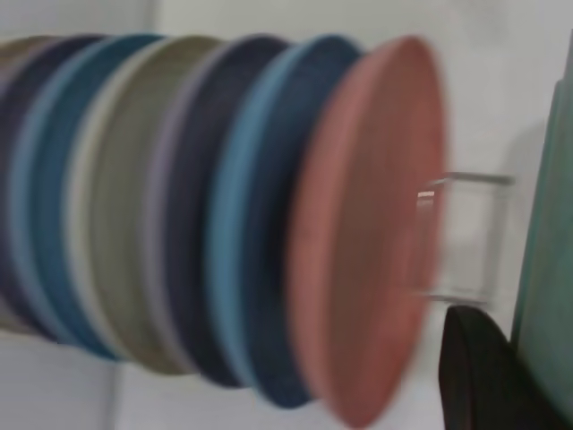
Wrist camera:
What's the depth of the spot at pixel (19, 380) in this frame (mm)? 471 millimeters
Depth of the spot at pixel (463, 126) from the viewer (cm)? 34.2 centimeters
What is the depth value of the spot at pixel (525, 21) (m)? 0.331 meters
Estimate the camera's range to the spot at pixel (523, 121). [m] 0.329 meters
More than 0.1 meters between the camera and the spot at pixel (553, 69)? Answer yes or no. Yes
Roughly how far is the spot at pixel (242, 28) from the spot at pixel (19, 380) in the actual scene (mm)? 347 millimeters
